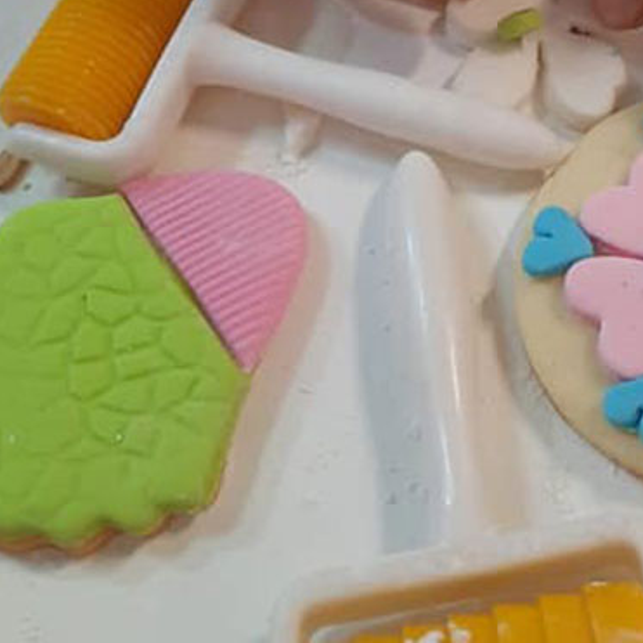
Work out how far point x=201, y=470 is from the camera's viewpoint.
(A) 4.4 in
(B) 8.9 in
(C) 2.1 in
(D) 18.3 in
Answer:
D
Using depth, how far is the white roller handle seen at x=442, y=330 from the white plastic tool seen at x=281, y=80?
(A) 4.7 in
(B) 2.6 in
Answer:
B
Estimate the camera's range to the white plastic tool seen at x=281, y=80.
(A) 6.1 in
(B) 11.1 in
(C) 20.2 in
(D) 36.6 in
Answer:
C
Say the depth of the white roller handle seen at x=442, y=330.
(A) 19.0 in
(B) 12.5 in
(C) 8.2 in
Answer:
A
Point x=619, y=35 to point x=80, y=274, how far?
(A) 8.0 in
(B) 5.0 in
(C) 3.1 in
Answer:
B
